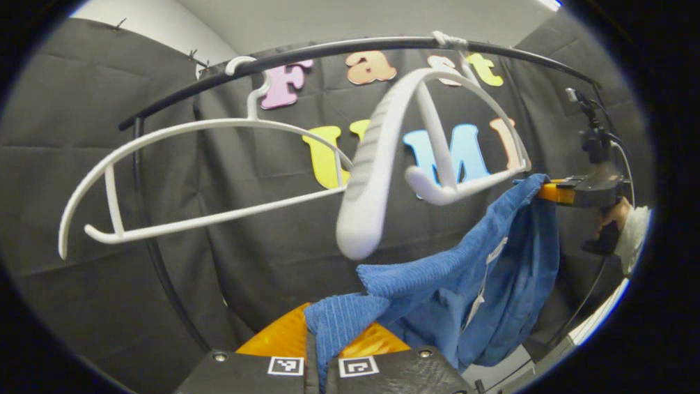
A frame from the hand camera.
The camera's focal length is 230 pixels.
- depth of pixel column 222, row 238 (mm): 790
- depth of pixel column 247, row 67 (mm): 194
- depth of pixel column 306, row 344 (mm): 84
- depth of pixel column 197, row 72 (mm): 867
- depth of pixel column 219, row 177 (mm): 800
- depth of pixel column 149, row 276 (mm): 476
